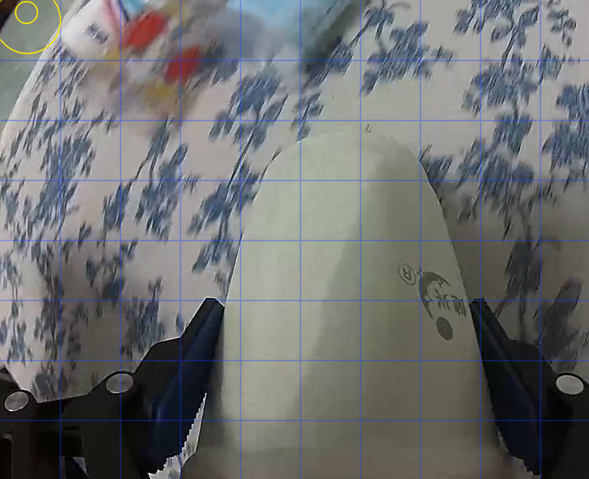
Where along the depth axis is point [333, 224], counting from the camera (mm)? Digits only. 106
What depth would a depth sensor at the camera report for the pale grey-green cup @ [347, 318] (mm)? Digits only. 88
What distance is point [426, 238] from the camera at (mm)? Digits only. 110
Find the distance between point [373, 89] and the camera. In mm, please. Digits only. 195
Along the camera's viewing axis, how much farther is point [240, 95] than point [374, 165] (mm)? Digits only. 109
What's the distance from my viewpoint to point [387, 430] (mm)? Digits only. 72
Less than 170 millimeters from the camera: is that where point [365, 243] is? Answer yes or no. yes
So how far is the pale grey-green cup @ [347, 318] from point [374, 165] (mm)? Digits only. 55
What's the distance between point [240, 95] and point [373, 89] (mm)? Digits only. 85
